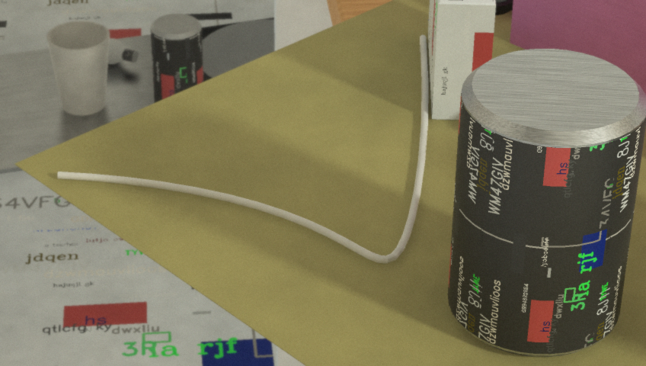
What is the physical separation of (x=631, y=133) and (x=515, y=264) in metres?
0.07

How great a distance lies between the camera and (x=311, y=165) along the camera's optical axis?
2.638 feet

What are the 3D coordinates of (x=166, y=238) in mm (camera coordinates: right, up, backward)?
(-72, -25, -751)

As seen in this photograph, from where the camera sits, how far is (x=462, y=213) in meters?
0.67

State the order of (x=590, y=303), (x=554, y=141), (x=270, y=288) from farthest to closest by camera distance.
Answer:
(x=270, y=288) > (x=590, y=303) > (x=554, y=141)

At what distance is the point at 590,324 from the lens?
673 mm

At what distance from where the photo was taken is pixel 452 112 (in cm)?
83.9

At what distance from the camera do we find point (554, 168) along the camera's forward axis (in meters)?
0.63

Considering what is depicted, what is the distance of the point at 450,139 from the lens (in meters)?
0.83

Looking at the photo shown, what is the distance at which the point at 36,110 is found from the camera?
2163 millimetres

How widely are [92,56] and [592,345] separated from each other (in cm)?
149.6

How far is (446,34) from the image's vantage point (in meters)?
0.81

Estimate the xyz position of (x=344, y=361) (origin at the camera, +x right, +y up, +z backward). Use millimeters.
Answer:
(9, -74, -678)

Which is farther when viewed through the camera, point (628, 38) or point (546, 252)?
point (628, 38)

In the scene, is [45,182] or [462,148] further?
[45,182]

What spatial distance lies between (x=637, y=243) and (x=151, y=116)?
25.7cm

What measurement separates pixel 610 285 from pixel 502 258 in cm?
5.0
